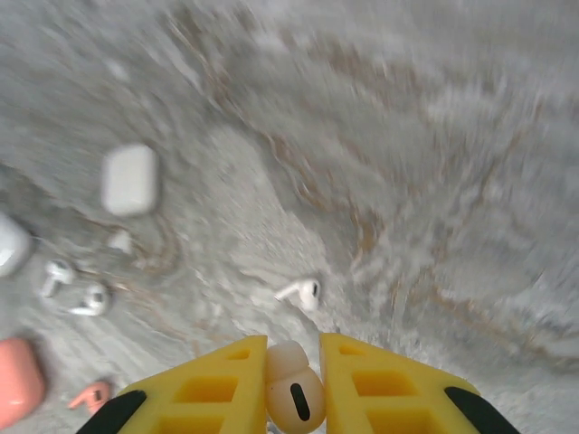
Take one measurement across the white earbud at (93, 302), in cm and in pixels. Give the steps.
Actual size ≈ 2.7 cm
Endpoints: (84, 314), (106, 288)
Apparent size = √((106 − 84)² + (314 − 288)²) = 34 px
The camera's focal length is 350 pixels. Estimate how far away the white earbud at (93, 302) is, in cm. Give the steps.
Depth = focal length × actual size / apparent size = 350 × 2.7 / 34 = 27.8 cm
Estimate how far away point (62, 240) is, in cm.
30.5
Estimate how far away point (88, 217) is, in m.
0.306
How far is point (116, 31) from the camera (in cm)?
36.7
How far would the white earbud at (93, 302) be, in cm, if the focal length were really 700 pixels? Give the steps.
Depth = focal length × actual size / apparent size = 700 × 2.7 / 34 = 55.6 cm
